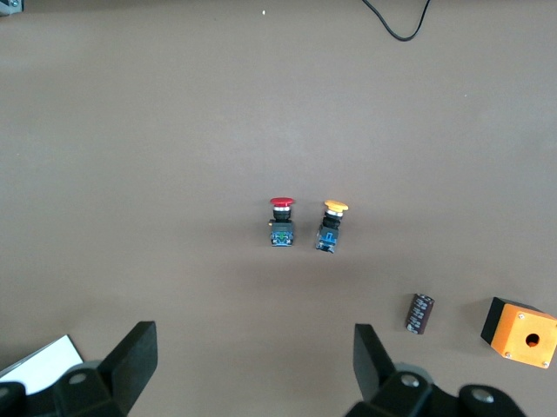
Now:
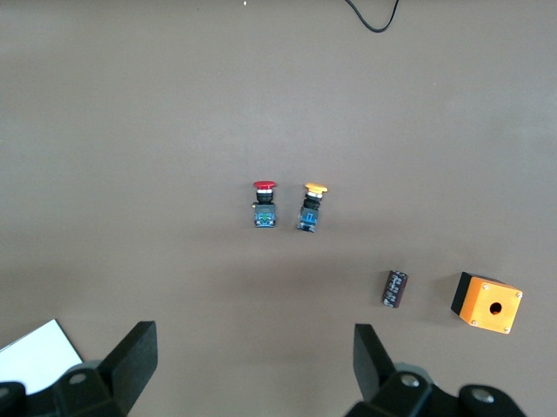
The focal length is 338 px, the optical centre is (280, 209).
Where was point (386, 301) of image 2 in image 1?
[410, 326]
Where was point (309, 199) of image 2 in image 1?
[328, 217]
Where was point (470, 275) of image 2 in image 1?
[503, 302]
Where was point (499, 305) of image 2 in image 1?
[536, 336]
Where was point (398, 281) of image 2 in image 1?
[423, 305]
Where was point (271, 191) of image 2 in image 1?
[289, 208]
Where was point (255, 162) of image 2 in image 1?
[272, 177]
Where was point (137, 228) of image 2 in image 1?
[150, 244]
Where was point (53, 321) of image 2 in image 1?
[65, 336]
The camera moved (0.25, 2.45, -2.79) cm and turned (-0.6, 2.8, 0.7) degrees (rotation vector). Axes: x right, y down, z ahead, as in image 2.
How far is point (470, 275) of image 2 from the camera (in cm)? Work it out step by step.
In image 1: (503, 302)
Lens distortion: small
With the camera's turn undone = (503, 302) rotated by (0.6, -2.8, -0.7) degrees = (481, 293)
Disparity in y = 293 − 275 = 18 px
Pixels from centre = 293 − 209 = 84 px
Depth = (focal length × move down − pixels from centre × move ahead) ÷ disparity = (338 × 2.45 − 84 × (-2.79)) ÷ 18 = (828.1 − (-234.36)) ÷ 18 = 1062.46 ÷ 18 = 59.0 cm
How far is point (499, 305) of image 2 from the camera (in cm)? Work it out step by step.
In image 1: (536, 336)
Lens distortion: small
With the camera's turn undone = (536, 336) rotated by (0.6, -2.8, -0.7) degrees = (511, 325)
Disparity in y = 325 − 305 = 20 px
Pixels from centre = 325 − 209 = 116 px
Depth = (focal length × move down − pixels from centre × move ahead) ÷ disparity = (338 × 2.45 − 116 × (-2.79)) ÷ 20 = (828.1 − (-323.64)) ÷ 20 = 1151.74 ÷ 20 = 57.6 cm
